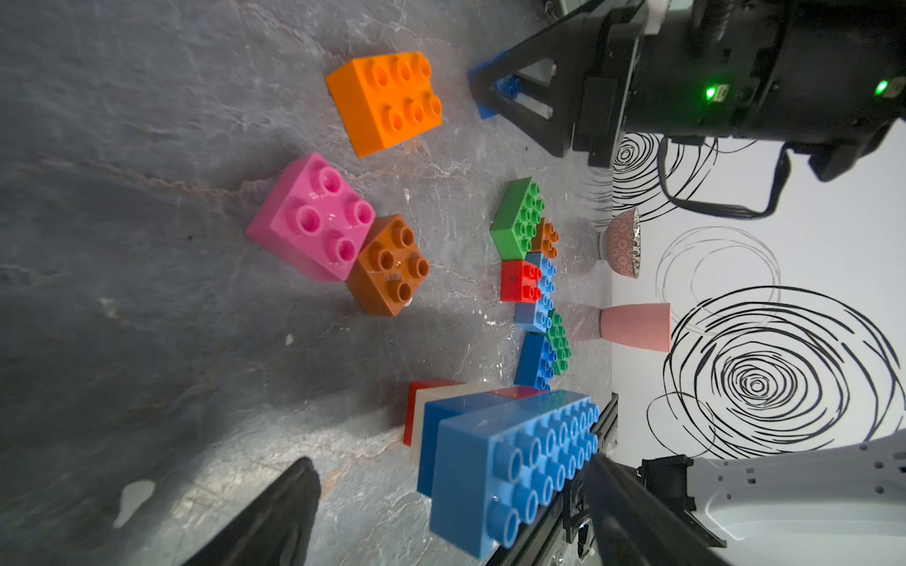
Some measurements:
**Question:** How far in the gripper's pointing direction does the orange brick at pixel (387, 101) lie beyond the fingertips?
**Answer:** ~9.4 centimeters

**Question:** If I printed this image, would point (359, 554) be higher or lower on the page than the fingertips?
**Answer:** lower

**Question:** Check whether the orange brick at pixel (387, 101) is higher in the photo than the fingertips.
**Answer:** yes

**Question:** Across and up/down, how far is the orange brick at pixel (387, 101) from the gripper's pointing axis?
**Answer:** left: 2.7 centimeters / up: 9.3 centimeters

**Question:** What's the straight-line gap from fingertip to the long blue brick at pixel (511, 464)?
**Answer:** ~1.8 centimeters

